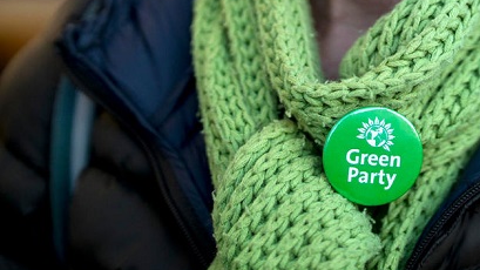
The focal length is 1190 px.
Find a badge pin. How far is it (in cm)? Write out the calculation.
Position in the image: (372, 155)
Endpoints: (331, 184), (413, 127)
Apparent size = sqrt((413 - 331)**2 + (184 - 127)**2) = 100 px
True size ~ 5.6 cm
Distance from the camera = focal length * true size / apparent size = 1190 * 5.6 / 100 = 66.6 cm
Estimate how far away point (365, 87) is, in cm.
65.4
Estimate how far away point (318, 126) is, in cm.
66.9
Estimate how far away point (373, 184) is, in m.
0.663
